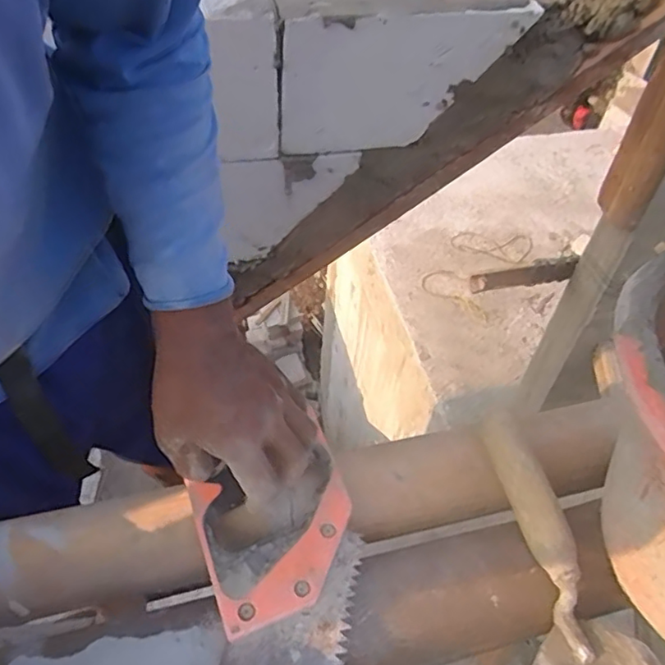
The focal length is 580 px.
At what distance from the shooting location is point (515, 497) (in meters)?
0.45

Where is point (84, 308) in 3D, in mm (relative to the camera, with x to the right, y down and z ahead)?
(-194, -20, 460)

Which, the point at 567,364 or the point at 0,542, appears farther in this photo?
the point at 567,364

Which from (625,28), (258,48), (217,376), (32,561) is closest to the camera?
(217,376)

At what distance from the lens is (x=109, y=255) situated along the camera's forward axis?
45.7cm

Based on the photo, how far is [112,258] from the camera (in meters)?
0.46

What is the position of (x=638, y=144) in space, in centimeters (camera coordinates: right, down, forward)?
(53.6, -33.2, 100.3)

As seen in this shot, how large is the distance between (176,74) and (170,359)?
0.17 meters

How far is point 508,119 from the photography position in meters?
0.88

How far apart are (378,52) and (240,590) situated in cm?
64.8

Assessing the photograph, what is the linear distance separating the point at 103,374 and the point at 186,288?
0.23 m

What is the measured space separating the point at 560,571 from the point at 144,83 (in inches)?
16.49

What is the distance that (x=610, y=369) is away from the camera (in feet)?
4.46

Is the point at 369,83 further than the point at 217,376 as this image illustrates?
Yes

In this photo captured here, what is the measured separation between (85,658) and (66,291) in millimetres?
248

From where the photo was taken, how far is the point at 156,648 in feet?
1.31

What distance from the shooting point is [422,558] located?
43.5 centimetres

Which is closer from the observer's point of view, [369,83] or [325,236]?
[369,83]

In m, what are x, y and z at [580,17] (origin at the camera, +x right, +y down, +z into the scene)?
(0.357, -0.454, 0.813)

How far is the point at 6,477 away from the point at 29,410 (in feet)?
0.23

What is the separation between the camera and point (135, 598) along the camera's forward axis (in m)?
0.42

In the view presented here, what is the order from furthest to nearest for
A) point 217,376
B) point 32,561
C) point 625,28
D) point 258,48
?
point 625,28 > point 258,48 > point 32,561 > point 217,376

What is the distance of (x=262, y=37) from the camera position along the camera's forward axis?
0.69 m
